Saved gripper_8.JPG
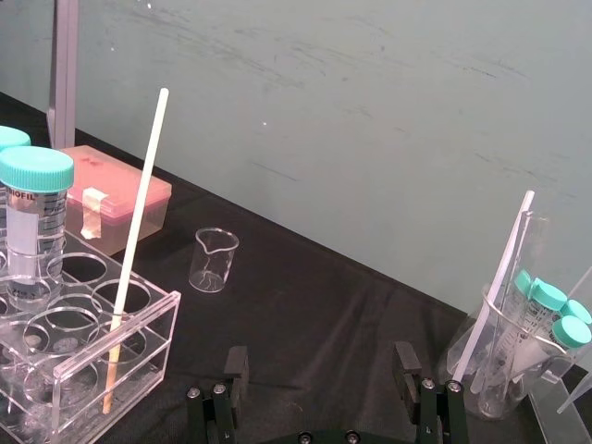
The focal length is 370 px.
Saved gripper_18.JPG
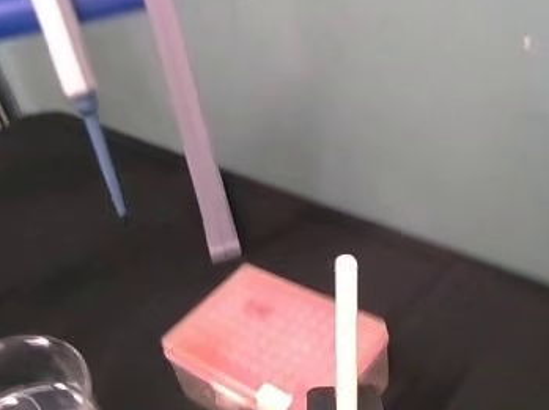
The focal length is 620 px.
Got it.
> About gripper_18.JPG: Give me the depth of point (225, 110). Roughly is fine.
107 centimeters
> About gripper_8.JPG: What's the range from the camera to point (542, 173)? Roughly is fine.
62 centimeters
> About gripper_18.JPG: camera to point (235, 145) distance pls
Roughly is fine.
110 centimeters
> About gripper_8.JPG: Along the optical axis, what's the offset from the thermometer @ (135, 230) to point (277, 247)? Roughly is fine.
23 centimeters
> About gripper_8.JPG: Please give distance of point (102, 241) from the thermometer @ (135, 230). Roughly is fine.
14 centimeters
